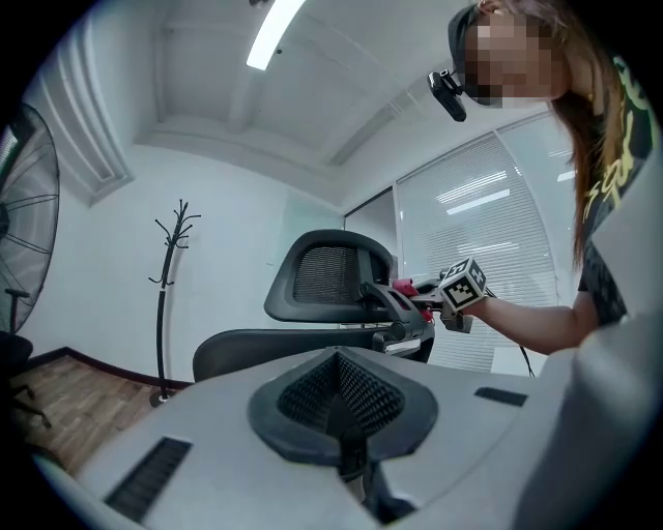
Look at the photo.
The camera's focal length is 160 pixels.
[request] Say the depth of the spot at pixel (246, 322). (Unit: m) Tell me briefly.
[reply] Along the camera's viewing axis, the spot at pixel (246, 322) is 1.399 metres out.
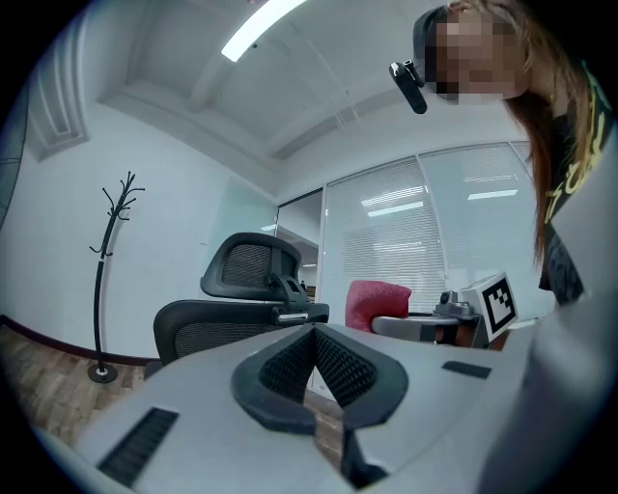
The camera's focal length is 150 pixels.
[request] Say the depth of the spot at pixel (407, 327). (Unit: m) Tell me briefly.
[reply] Along the camera's viewing axis, the spot at pixel (407, 327) is 0.136 metres out.
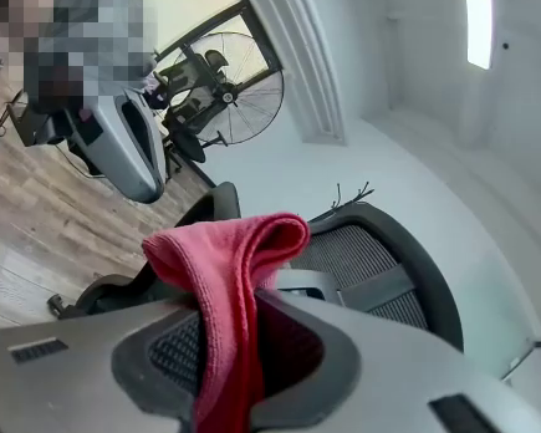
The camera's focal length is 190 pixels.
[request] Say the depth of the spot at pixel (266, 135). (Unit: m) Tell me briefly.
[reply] Along the camera's viewing axis, the spot at pixel (266, 135) is 2.564 metres out.
